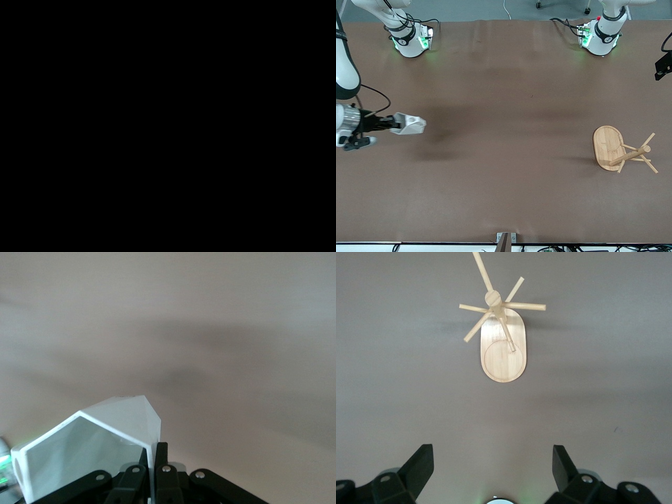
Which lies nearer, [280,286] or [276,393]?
[280,286]

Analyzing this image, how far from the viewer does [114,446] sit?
21.0 cm

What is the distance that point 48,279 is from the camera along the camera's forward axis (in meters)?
0.510

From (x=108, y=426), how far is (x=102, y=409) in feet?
0.095

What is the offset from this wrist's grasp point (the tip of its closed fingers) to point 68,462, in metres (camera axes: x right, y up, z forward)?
(-0.073, -0.009, 0.003)

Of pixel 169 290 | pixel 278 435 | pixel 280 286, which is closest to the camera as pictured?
pixel 280 286

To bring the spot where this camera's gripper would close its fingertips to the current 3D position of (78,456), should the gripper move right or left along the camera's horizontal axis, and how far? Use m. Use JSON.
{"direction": "left", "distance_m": 0.068}

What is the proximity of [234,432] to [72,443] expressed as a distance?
0.286 m

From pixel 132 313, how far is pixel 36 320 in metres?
0.357

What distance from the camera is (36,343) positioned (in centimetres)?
61.2

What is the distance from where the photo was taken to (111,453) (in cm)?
20.2

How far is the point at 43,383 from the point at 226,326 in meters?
0.605

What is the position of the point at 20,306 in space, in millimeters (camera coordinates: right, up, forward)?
(-444, 216, 600)

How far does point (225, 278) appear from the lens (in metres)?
0.313

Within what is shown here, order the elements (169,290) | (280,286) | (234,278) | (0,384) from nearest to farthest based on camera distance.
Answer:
(280,286), (234,278), (169,290), (0,384)

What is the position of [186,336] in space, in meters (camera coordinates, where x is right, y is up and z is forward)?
(0.031, 0.076, 0.368)

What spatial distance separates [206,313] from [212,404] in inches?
6.43

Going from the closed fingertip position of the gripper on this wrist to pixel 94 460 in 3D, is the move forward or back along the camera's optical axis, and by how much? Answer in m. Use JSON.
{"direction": "forward", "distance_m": 0.023}

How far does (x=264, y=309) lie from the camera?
0.976 ft

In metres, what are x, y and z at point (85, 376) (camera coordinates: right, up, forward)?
(-0.221, 0.007, 0.535)

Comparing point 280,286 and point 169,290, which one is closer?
point 280,286

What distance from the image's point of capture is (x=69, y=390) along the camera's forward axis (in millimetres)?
589

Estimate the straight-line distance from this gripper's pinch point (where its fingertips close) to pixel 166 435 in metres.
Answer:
0.296

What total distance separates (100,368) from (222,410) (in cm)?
30.7

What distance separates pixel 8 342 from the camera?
0.695 m

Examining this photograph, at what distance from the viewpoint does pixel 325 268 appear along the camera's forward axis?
25.4cm
